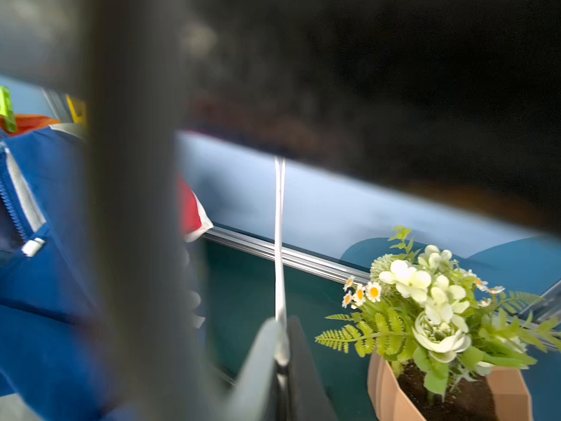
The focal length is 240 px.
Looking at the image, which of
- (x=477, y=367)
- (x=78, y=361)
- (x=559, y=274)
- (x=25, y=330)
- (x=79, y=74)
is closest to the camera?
(x=79, y=74)

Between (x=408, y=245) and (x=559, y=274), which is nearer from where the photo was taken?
(x=408, y=245)

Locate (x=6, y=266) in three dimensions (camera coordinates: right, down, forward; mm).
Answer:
(-241, 45, 207)

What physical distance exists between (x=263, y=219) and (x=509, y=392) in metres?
0.531

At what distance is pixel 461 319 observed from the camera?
0.301 meters

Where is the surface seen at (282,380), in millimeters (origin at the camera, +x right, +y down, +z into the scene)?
(1, 46, 72)

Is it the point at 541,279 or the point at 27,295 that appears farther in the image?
the point at 541,279

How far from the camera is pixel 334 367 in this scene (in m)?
0.539

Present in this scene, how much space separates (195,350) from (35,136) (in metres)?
0.255

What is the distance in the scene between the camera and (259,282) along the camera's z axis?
67.1 centimetres

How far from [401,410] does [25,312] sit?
47.7 cm

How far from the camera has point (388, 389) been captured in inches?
15.27

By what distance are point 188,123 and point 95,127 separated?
0.023 metres

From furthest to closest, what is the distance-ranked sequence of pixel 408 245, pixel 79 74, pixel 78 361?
1. pixel 408 245
2. pixel 78 361
3. pixel 79 74

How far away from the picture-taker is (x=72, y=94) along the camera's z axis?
0.060 metres

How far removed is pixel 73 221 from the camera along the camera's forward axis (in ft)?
0.762

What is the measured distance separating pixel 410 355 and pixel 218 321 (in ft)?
1.403

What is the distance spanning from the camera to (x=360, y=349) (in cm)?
33.1

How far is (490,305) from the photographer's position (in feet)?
1.064

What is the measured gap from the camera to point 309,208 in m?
0.585

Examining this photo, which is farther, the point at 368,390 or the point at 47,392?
the point at 368,390

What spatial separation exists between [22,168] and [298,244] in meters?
0.557

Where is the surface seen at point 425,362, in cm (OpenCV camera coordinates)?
(17.7, 17.2, 30.5)
